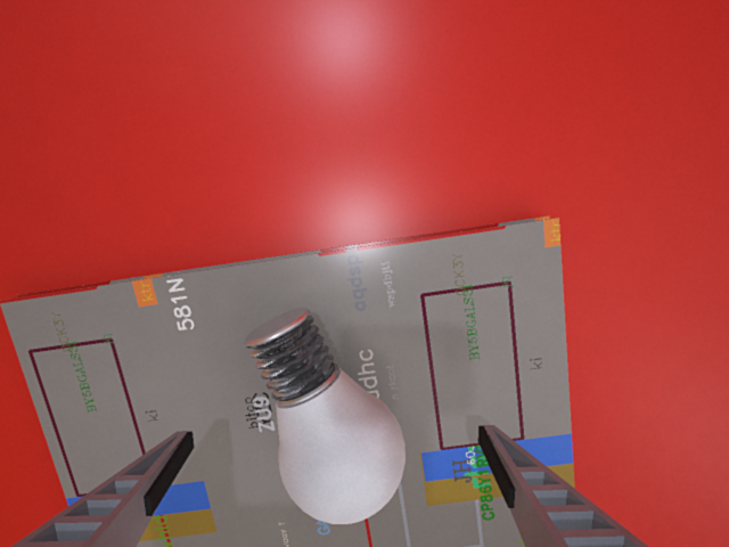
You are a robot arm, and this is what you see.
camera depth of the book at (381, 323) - 17.7 cm
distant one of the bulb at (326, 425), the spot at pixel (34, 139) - The spot at pixel (34, 139)
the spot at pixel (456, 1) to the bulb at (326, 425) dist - 15.9 cm
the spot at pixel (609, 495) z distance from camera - 20.4 cm
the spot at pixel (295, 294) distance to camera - 17.5 cm
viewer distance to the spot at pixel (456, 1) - 16.1 cm
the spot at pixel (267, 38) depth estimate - 16.5 cm
